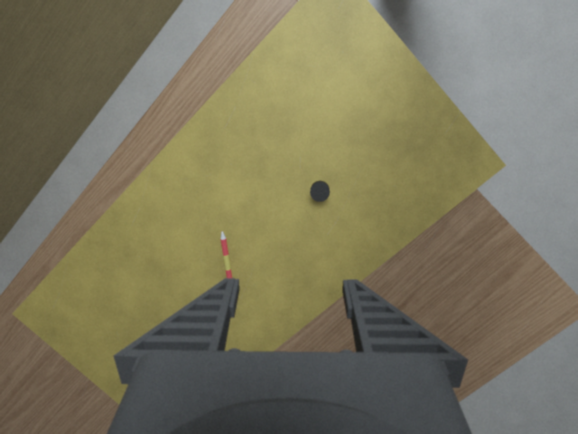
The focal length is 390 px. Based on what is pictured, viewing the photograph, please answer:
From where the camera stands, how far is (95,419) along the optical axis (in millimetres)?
603

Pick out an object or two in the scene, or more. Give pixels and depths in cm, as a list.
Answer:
- cap (320, 191): 45.9 cm
- pen (226, 256): 49.7 cm

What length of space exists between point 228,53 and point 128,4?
0.573 m

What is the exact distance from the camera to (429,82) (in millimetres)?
427

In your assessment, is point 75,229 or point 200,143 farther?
point 75,229

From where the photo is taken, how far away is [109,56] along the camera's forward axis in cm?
94.7

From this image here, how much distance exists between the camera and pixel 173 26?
105.0 cm

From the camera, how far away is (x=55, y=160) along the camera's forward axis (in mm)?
1141

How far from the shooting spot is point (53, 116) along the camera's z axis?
0.949 metres

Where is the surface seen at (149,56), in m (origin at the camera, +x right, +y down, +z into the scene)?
(-0.387, -0.445, 1.077)

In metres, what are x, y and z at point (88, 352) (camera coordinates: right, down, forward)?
(-0.292, 0.197, 0.566)

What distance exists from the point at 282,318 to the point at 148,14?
0.827 m

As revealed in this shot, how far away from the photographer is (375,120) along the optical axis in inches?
17.43

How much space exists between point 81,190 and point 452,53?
3.732ft

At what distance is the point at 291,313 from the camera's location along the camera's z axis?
1.707 ft

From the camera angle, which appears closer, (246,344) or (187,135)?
(187,135)

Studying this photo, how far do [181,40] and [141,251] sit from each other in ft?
2.508

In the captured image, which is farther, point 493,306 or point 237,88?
point 493,306
